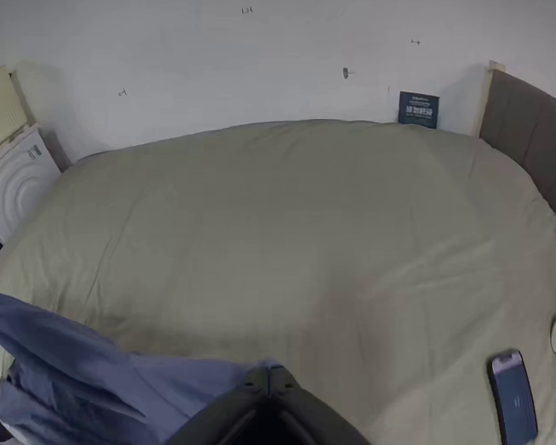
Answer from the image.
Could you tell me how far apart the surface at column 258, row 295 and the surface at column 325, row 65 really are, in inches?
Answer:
35.0 inches.
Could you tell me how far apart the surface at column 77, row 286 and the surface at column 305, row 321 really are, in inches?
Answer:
19.0 inches.
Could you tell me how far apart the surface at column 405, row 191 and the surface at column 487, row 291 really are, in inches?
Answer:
11.2 inches.
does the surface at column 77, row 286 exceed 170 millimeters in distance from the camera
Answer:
Yes.
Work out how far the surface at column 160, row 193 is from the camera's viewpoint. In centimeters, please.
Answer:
62.8 centimeters.
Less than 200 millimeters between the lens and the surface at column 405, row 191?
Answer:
No.
